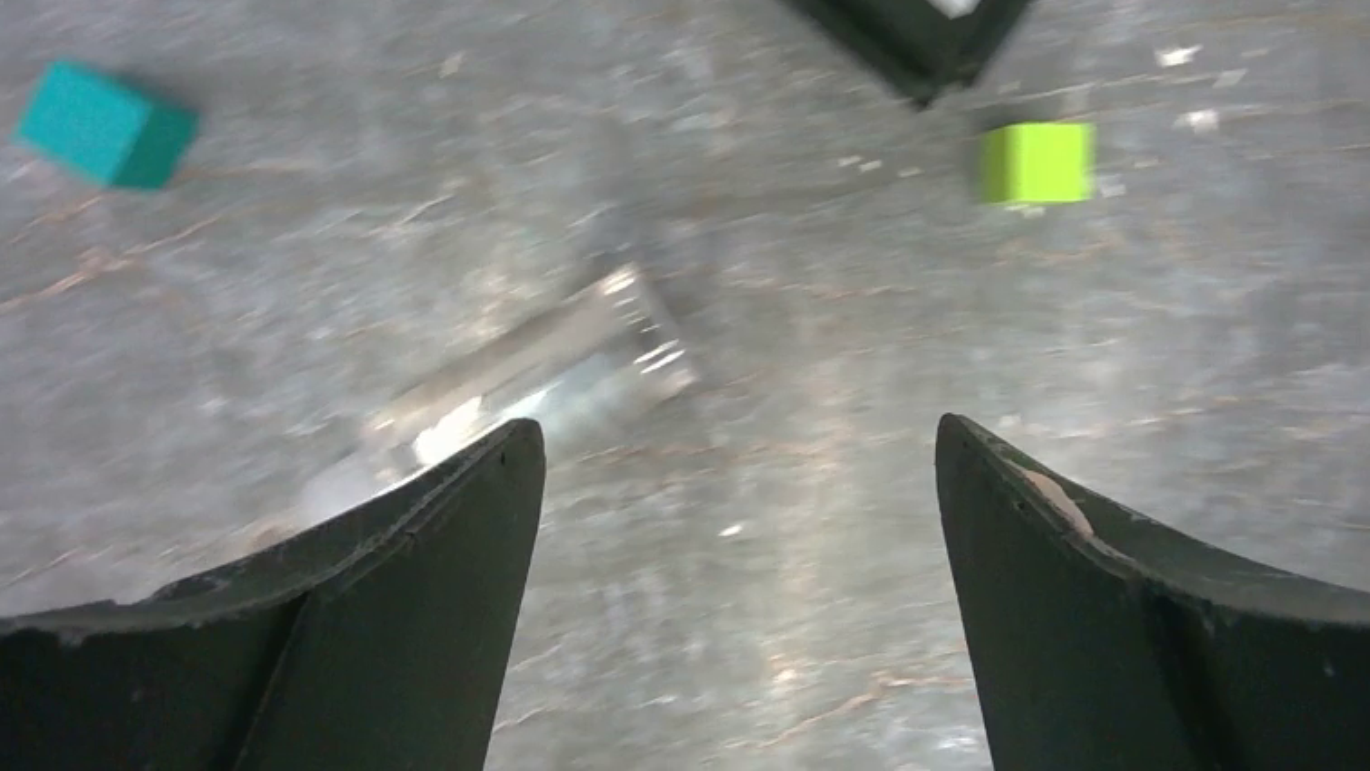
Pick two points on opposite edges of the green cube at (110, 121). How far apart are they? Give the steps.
Physical size ≈ 2.7 cm
Opposite edges: (86, 178), (126, 85)
Apparent size = √((126 − 86)² + (178 − 85)²) = 101 px
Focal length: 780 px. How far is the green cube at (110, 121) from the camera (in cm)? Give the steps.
Distance from the camera = focal length × physical size / apparent size = 780 × 2.7 / 101 = 20.9 cm
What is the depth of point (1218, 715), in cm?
6.1
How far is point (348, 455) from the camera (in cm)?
24.8
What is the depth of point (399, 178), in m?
0.24
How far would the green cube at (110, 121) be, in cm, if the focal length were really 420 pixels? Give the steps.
Distance from the camera = focal length × physical size / apparent size = 420 × 2.7 / 101 = 11.2 cm
